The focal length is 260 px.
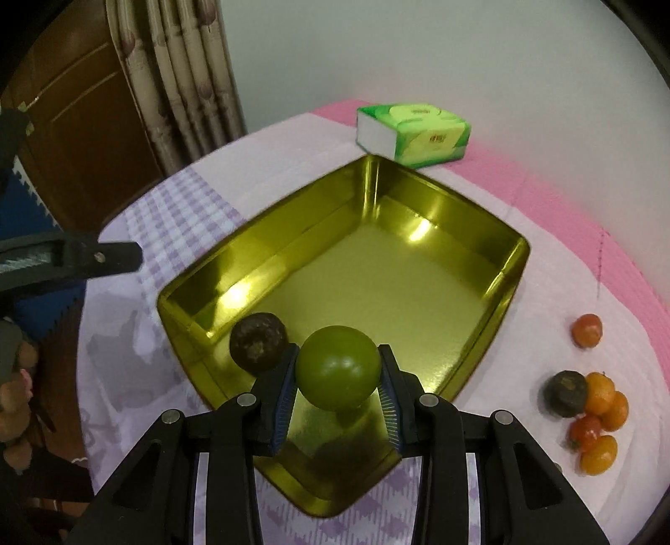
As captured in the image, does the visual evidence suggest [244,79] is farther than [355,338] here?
Yes

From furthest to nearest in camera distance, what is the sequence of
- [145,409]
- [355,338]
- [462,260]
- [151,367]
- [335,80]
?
[335,80], [462,260], [151,367], [145,409], [355,338]

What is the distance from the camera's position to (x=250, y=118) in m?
0.888

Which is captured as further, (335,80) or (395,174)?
(335,80)

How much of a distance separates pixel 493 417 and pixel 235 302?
0.192m

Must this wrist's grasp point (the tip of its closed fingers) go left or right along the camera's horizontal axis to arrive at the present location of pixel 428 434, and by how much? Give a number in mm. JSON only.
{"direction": "right", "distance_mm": 27}

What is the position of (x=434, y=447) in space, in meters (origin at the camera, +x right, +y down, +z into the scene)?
(0.026, 0.043, 0.055)

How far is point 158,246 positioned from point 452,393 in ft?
1.029

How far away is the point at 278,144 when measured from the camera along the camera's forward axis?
356mm

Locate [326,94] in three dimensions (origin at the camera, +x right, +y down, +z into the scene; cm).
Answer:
(-2.1, -48.9, 54.1)

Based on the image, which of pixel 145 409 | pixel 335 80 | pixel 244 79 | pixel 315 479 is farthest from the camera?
pixel 244 79

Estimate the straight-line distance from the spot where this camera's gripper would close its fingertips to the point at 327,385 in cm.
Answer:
3.6

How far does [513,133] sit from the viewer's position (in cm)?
29.4

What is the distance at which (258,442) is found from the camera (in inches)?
2.48

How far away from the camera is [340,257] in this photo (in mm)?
221

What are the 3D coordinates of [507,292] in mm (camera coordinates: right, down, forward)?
(126, 6, 159)

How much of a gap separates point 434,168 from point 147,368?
395mm

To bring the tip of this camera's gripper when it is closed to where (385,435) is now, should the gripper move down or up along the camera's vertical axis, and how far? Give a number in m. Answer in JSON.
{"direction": "down", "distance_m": 0.059}

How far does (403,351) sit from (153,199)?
392 millimetres

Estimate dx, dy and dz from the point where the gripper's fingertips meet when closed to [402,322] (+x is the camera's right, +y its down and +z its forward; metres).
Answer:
(0.049, -0.008, 0.056)

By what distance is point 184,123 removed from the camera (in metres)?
0.746

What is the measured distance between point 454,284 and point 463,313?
0.089 ft

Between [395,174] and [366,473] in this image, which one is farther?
[395,174]

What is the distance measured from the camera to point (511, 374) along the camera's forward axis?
154 mm

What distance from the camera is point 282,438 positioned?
0.246ft

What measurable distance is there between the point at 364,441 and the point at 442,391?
0.194ft

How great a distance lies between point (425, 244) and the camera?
0.735 ft
